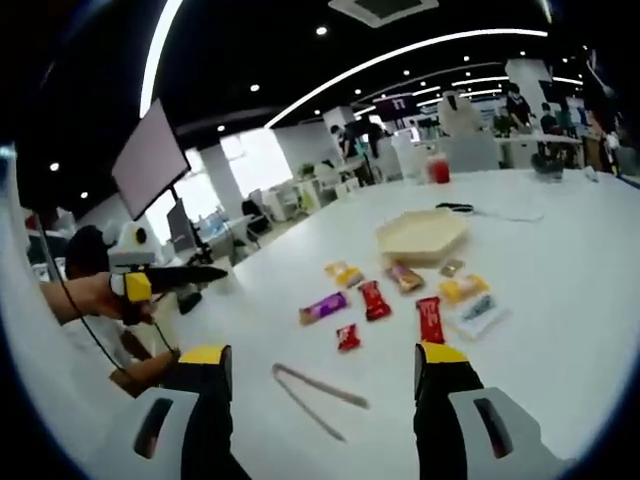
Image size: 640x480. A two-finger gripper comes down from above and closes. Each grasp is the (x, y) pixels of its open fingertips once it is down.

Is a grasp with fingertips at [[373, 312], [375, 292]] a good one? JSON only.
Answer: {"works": false, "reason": "too_narrow"}

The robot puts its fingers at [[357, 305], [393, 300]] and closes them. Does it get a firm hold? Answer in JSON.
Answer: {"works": true}

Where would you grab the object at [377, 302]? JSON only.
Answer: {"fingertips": [[359, 304], [387, 294]]}

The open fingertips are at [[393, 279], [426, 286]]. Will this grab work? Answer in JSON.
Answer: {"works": false, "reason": "finger_hits_object"}

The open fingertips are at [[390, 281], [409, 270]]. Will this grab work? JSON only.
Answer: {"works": true}

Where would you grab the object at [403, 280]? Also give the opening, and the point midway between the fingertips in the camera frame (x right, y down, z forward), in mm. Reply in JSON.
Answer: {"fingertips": [[390, 282], [415, 270]], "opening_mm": 52, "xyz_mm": [135, 49, 343]}

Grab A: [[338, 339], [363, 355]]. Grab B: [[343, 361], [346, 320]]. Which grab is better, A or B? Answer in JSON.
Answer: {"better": "B", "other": "slips"}

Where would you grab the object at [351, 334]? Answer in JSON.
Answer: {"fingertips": [[338, 356], [356, 321]]}

